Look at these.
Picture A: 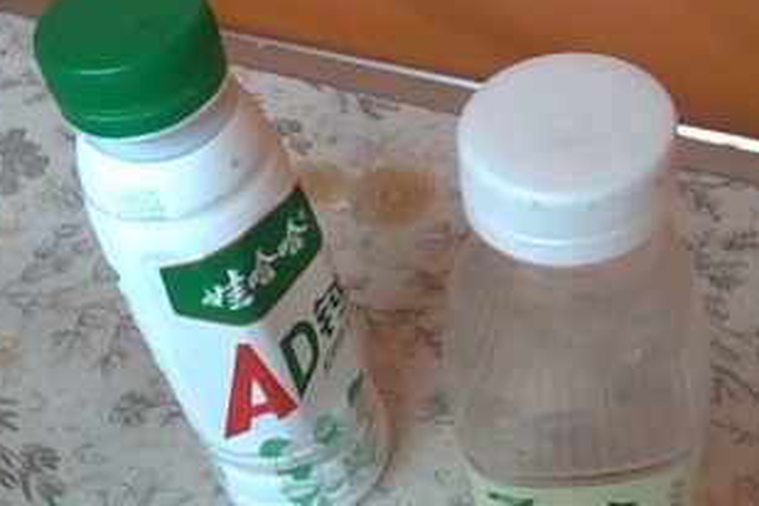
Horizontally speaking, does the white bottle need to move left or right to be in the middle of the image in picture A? Right
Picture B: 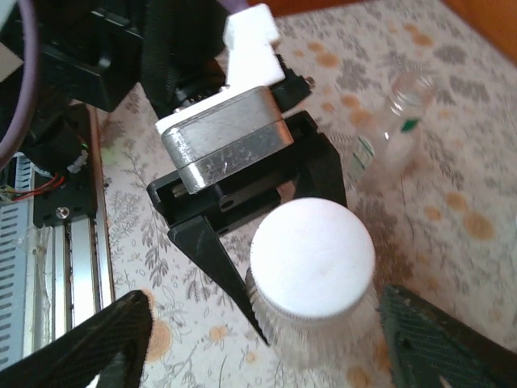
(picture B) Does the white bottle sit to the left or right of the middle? Right
